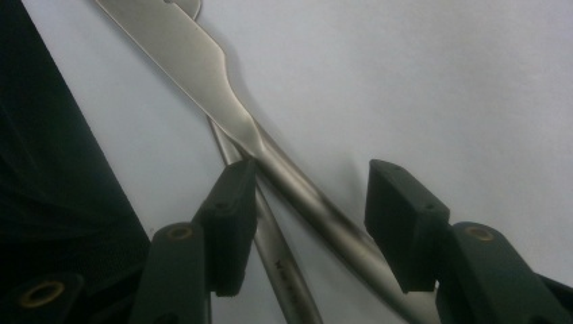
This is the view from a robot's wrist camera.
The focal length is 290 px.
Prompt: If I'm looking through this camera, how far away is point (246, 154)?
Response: 12 centimetres

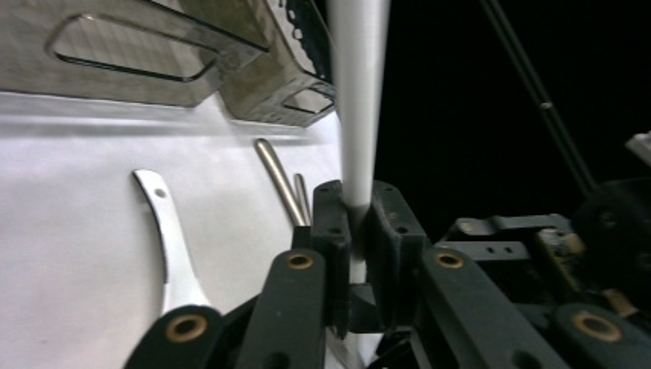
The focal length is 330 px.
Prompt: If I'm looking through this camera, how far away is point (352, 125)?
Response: 8 centimetres

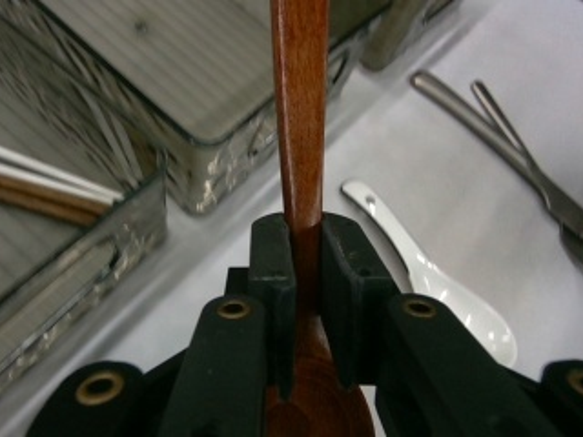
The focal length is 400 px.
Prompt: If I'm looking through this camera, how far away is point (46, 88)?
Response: 19 centimetres

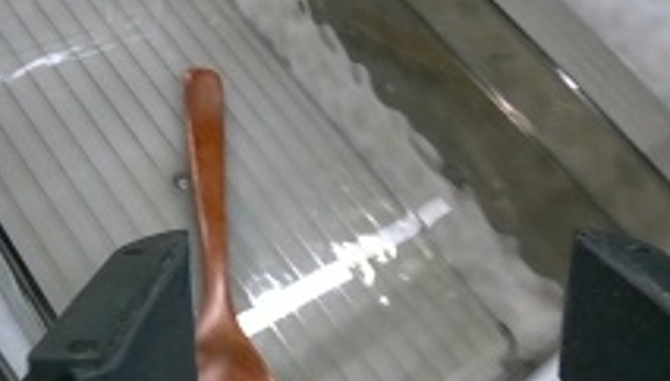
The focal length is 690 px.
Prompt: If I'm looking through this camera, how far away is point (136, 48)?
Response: 29 centimetres

